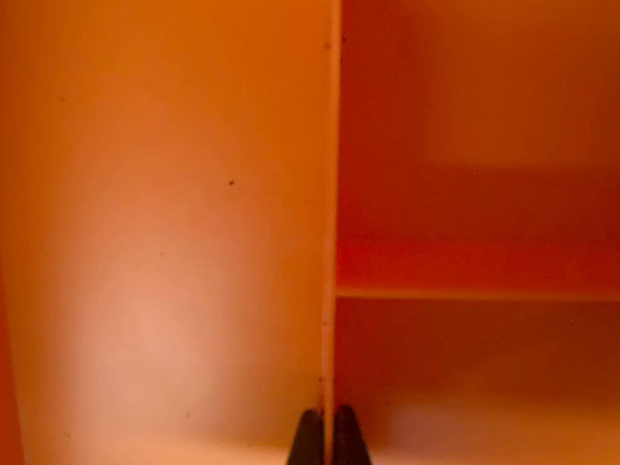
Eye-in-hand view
[request] Roughly how far is point x=255, y=245 from point x=103, y=341 in the actual scene?
[reply] About 0.046 m.
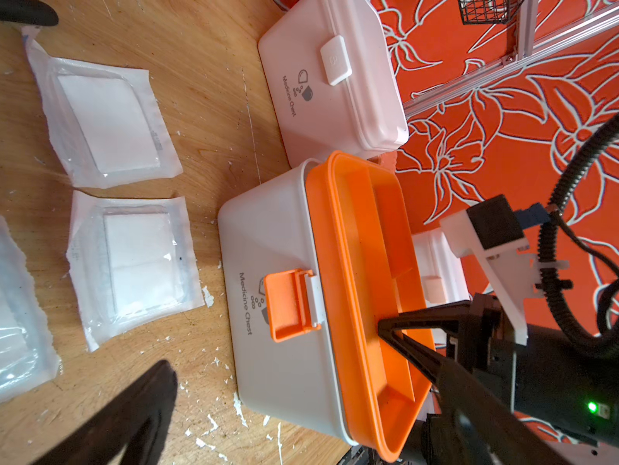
[request] Roughly how far is point x=201, y=407 from point x=592, y=283 in the actual scene?
[reply] About 0.805 m.
